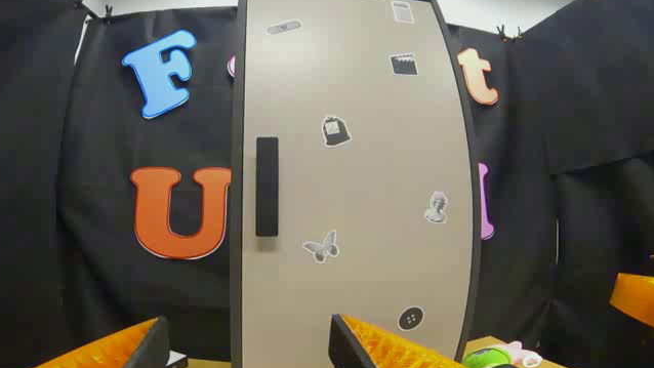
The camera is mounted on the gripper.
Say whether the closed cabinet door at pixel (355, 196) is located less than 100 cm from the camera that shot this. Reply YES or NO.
YES
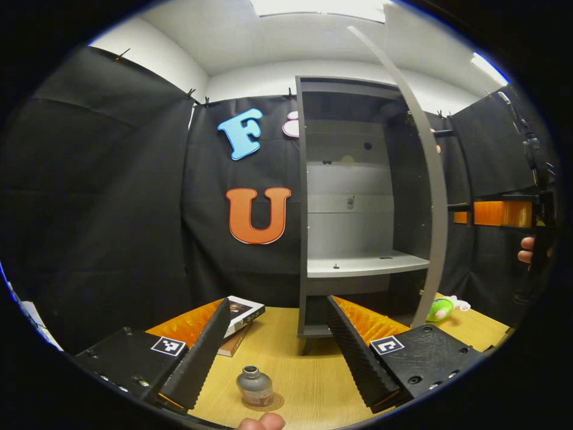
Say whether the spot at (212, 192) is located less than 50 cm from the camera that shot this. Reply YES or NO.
NO
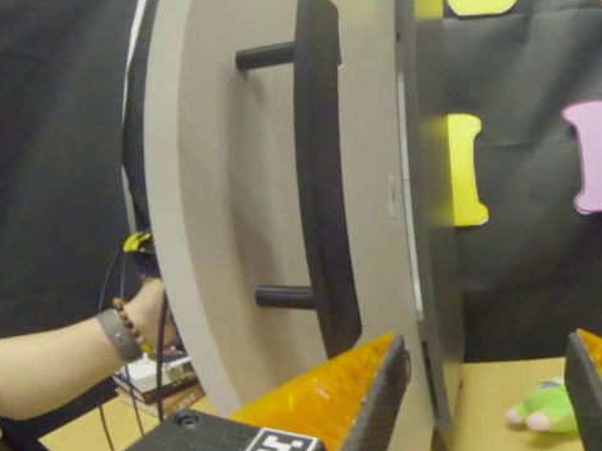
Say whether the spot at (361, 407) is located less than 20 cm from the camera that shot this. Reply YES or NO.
YES
